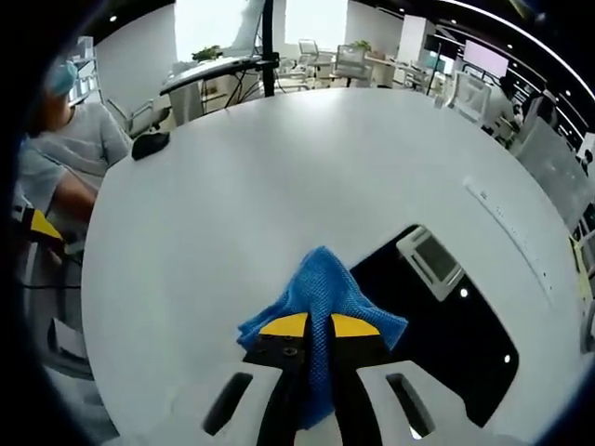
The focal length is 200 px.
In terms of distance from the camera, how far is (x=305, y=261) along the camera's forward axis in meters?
0.134

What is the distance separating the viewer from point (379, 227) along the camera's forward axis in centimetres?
19.0

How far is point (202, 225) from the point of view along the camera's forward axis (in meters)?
0.184

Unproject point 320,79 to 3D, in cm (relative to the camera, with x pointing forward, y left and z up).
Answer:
(314.7, -25.0, 298.1)

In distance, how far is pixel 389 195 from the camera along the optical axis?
21.7 cm

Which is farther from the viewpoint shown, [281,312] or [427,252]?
[427,252]

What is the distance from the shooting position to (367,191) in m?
0.219

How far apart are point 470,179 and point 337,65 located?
3.440 metres

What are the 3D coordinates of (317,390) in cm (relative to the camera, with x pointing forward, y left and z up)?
(8.2, -0.5, -9.3)

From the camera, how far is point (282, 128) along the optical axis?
307mm

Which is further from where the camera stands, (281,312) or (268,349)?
(281,312)

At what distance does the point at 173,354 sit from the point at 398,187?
0.984 feet

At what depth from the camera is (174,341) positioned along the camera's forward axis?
0.115m

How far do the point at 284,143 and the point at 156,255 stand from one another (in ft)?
0.757

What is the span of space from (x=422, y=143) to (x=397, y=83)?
517.6 centimetres

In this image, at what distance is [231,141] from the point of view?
0.283m

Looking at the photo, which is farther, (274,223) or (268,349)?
(274,223)

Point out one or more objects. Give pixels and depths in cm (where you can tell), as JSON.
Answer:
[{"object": "cleaning cloth", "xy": [321, 288], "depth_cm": 12.0}, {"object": "mirror", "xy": [446, 325]}]
